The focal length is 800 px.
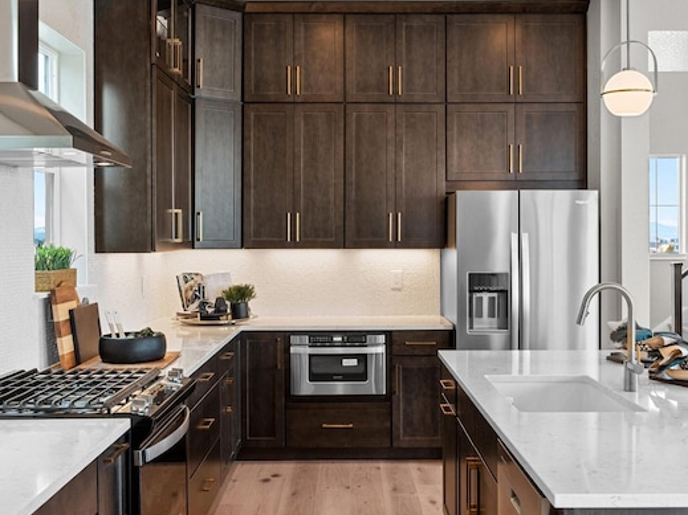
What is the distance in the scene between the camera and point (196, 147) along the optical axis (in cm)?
511

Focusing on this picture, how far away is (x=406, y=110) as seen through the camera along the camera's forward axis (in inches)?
209

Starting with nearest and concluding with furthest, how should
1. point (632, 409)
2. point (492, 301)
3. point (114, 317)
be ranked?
point (632, 409), point (114, 317), point (492, 301)

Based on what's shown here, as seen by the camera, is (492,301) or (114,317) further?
(492,301)

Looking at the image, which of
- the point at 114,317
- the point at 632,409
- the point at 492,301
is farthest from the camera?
the point at 492,301

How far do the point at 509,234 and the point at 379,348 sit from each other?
3.55 ft

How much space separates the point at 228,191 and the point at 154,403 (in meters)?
2.80

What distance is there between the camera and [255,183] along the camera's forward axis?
5342 mm

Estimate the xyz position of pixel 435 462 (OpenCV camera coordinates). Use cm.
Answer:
(58, 130, 506)

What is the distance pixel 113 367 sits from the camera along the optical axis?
329 centimetres

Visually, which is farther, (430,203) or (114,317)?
(430,203)

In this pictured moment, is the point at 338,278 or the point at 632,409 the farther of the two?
the point at 338,278

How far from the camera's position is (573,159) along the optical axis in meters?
5.26

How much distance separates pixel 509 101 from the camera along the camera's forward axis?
5261 millimetres

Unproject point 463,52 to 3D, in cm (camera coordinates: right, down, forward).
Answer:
(79, -137, 528)

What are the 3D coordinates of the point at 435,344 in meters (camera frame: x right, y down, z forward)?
(0.58, 0.55, 5.05)

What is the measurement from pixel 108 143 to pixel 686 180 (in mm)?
8730

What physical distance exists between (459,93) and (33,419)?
12.2 ft

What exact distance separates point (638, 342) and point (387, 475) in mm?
2112

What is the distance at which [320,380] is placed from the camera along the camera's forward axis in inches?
200

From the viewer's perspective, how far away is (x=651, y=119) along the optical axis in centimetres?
990

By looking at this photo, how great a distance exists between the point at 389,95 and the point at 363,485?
2490 millimetres

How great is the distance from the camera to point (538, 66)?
525 cm
